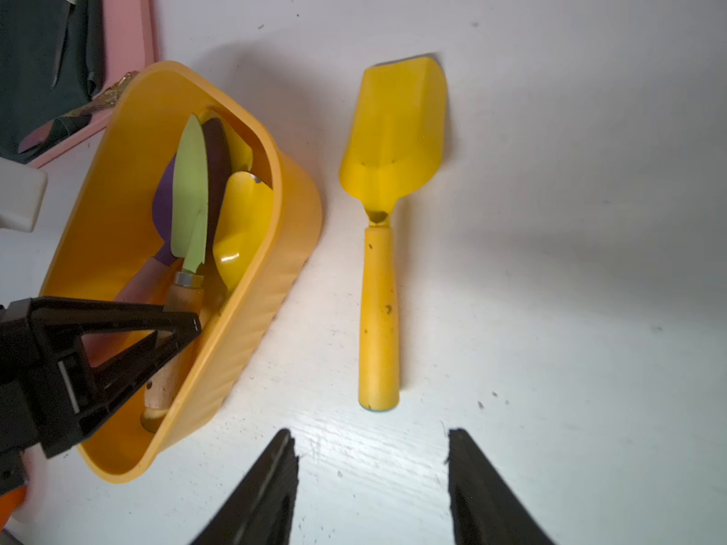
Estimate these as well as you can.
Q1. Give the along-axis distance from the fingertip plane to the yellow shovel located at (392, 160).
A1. 116 mm

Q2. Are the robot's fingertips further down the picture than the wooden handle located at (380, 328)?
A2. yes

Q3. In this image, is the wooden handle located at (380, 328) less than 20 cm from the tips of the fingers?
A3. yes

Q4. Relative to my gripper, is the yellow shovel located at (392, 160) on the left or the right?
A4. right

